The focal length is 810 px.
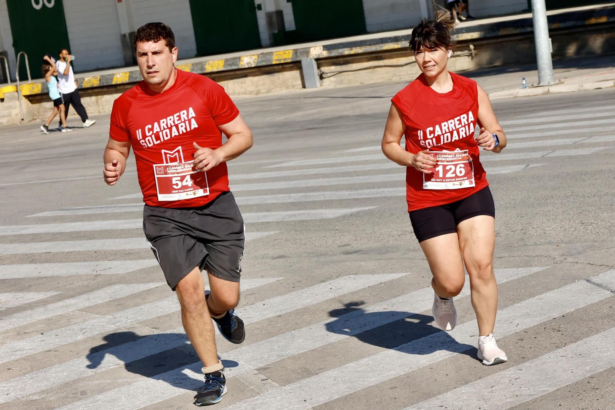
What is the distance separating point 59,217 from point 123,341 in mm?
5478

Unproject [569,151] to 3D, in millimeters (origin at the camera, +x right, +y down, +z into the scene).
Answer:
(3516, -723, 10906)

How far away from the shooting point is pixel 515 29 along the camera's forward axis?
2236 cm

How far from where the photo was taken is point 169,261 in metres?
4.57

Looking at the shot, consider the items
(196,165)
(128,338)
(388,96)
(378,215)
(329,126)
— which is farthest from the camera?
(388,96)

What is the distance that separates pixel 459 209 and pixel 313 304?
191 centimetres

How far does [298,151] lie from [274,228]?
5567mm

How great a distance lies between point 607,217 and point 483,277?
352cm

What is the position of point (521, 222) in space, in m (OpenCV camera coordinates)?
(2.09, 0.17, 7.94)

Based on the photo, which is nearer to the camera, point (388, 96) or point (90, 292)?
point (90, 292)

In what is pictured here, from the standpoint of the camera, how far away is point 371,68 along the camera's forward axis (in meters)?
24.2

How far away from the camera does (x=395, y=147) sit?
4.82 m

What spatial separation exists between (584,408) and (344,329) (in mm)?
1975

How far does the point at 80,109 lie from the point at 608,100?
14578 mm

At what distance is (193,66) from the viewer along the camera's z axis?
26.5 m

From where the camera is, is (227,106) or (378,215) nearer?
(227,106)

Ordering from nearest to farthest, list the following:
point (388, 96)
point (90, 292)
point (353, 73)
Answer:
1. point (90, 292)
2. point (388, 96)
3. point (353, 73)

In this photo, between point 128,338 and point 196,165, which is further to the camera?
point 128,338

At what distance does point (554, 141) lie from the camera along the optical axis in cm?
1174

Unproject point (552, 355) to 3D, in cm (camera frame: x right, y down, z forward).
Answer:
(142, 87, 472)

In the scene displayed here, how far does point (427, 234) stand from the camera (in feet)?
15.4

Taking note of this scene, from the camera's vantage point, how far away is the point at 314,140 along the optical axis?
15.4m

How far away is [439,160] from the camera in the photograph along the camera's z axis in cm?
472
